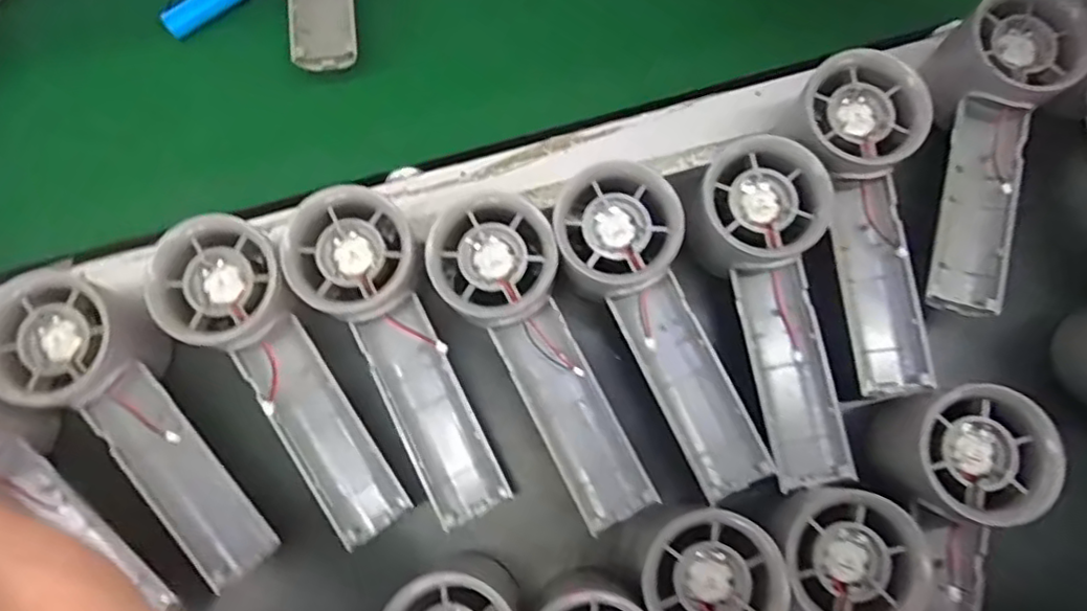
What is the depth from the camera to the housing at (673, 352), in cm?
30.9
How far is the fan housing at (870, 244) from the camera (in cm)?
31.6
